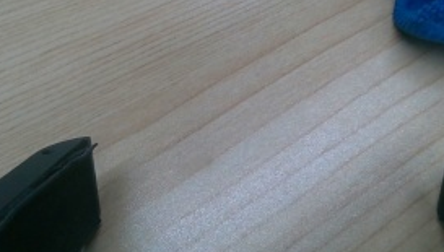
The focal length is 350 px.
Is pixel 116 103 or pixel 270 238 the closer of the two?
pixel 270 238

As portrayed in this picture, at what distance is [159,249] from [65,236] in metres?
0.027

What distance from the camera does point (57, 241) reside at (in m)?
0.071

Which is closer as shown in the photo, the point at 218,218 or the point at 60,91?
the point at 218,218

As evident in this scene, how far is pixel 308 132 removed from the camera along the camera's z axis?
10.7 centimetres

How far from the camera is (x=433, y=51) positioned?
0.392ft

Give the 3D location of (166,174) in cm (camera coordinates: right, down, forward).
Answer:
(-1.6, 1.4, 10.2)

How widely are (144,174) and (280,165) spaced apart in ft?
0.130

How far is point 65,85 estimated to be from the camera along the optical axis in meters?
0.117

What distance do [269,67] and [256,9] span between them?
0.087ft

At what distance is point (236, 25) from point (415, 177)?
0.251 feet

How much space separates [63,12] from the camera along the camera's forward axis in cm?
13.2

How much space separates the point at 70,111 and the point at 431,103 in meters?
0.115

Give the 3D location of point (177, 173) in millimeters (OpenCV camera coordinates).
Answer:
(-13, 14, 102)

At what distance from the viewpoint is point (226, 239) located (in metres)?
0.094

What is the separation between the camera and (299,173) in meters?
0.101

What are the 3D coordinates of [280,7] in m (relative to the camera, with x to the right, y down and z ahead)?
(0.022, -0.044, 0.130)

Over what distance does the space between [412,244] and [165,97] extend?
0.272ft

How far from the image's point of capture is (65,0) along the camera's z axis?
0.135m

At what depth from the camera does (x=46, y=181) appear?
6.9 cm

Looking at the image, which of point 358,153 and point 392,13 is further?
point 392,13
